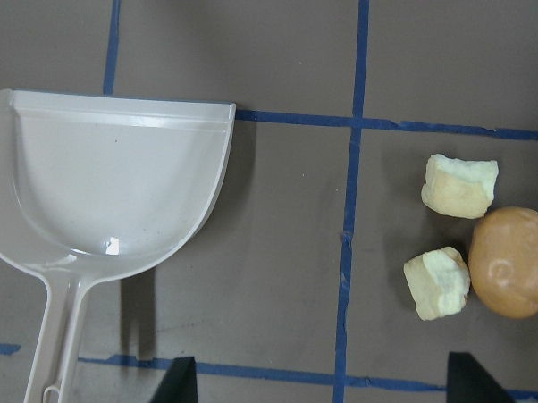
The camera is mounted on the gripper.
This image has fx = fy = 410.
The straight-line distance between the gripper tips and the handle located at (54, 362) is 25.0 centimeters.
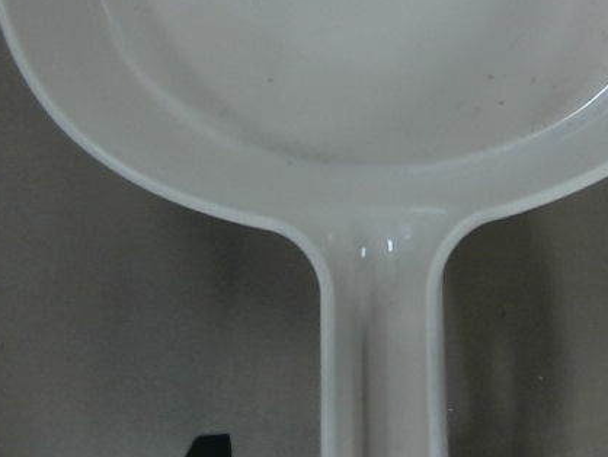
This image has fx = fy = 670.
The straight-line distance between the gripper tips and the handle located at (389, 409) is 4.1 centimeters.
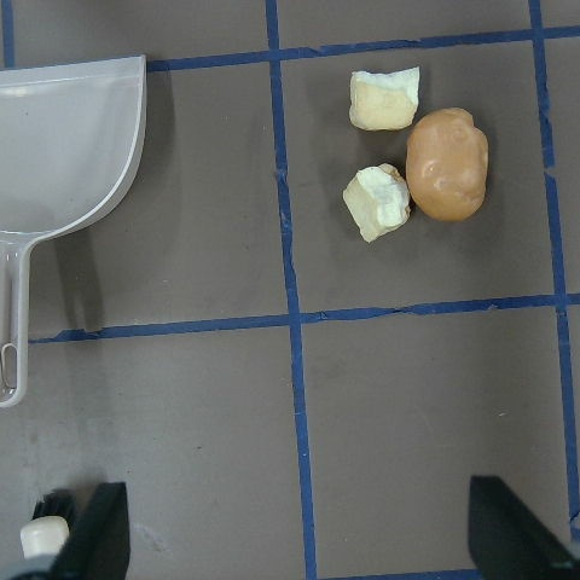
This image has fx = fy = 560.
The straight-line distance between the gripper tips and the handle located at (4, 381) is 33.8 centimeters.
